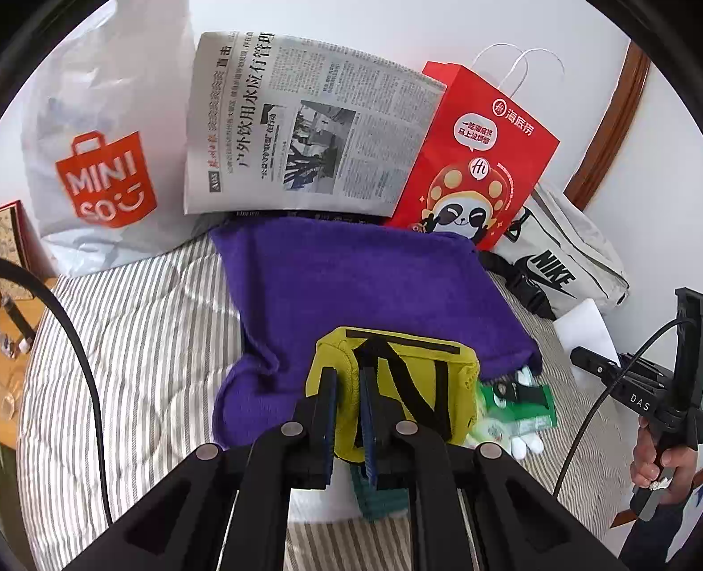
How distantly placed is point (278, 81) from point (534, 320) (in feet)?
1.680

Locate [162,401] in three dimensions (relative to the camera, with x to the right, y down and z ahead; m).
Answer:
(-0.147, 0.087, 0.161)

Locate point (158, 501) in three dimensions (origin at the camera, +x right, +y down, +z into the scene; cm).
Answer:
(-4.8, 5.2, 3.8)

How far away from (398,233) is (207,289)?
24.6 centimetres

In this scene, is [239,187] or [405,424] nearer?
[405,424]

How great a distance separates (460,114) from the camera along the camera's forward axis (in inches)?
10.68

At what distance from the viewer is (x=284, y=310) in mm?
254

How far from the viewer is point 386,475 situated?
6.0 cm

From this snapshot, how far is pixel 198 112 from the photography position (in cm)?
17.9

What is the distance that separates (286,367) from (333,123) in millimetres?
247

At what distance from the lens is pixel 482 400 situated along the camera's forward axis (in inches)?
8.07

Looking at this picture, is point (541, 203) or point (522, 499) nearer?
point (522, 499)

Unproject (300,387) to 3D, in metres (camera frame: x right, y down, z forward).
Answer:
(-0.041, 0.080, 0.202)

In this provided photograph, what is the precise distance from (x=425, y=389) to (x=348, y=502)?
112 millimetres

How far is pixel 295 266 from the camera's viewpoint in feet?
0.968

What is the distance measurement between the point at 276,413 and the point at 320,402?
9.2cm

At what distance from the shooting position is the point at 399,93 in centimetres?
24.6

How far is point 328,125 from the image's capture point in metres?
0.256

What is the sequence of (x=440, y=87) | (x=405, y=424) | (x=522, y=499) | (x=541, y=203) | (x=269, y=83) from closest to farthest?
(x=522, y=499)
(x=405, y=424)
(x=269, y=83)
(x=440, y=87)
(x=541, y=203)

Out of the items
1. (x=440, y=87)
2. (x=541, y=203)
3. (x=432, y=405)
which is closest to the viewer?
(x=432, y=405)

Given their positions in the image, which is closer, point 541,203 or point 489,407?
point 489,407

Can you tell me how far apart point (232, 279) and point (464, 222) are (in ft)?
1.120

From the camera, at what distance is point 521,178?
35.1 cm
